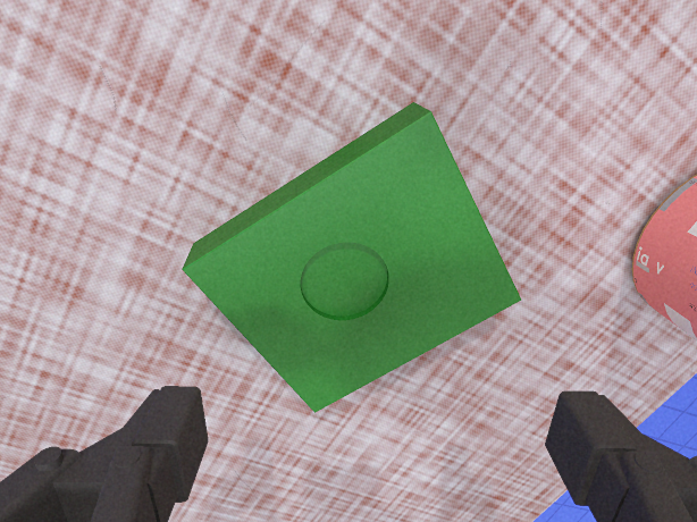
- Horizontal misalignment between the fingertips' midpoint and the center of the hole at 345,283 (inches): 0.2
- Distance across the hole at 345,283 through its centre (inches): 1.3
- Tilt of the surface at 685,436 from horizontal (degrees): 0
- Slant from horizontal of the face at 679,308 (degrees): 90
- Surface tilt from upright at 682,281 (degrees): 0
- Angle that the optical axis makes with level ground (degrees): 63
